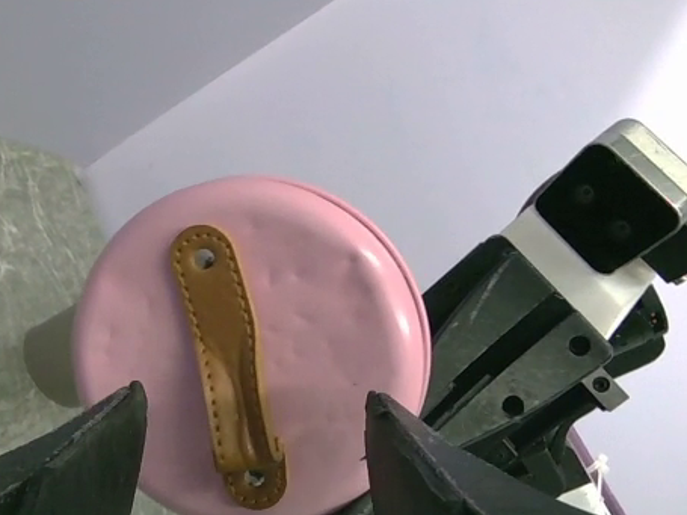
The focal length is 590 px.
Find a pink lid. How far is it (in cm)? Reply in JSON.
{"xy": [341, 319], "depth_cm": 15.8}
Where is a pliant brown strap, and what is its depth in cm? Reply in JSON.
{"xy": [246, 449], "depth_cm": 16.0}
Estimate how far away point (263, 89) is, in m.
0.887
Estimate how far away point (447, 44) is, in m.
0.811
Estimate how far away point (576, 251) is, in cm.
22.7
